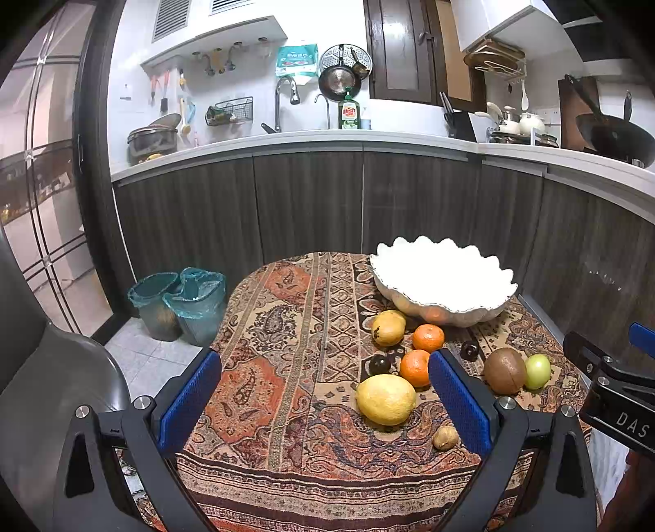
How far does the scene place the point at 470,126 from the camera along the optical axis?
1.012 meters

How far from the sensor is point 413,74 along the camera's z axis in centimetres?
104.0

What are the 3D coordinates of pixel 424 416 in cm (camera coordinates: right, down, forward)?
(11.1, 15.4, 23.3)

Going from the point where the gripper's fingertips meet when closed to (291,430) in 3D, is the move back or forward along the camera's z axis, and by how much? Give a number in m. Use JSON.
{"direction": "forward", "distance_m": 0.097}

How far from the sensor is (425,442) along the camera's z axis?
20.3 centimetres

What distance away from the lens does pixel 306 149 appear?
0.798m

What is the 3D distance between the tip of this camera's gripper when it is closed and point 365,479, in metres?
0.162

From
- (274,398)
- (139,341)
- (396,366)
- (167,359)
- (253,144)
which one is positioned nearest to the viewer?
(274,398)

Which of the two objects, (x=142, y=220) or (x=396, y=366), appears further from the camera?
(x=142, y=220)

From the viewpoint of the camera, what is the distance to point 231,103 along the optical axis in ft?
3.814

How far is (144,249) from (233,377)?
115.2 cm

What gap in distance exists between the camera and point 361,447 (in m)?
0.206

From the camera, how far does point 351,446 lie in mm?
207

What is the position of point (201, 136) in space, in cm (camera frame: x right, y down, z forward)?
(-78.1, -89.9, 127.2)

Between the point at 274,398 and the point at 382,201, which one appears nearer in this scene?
the point at 274,398

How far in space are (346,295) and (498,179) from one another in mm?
638

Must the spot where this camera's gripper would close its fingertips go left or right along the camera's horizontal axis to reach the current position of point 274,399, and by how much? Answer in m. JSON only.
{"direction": "left", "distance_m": 0.058}

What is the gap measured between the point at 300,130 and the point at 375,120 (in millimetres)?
415

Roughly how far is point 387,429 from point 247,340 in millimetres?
233

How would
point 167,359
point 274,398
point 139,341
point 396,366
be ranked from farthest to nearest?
point 139,341
point 167,359
point 396,366
point 274,398

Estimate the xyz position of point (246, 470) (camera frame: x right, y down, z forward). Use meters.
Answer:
(-0.074, 0.184, 0.180)

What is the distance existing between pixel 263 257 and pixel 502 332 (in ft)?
2.904

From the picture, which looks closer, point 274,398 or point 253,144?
point 274,398

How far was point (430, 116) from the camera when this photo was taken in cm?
111.0

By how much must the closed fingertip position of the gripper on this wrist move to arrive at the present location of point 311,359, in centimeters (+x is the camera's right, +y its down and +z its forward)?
(-1.7, 7.2, 19.0)

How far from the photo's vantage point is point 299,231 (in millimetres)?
947

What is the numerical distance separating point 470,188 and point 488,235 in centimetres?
20.6
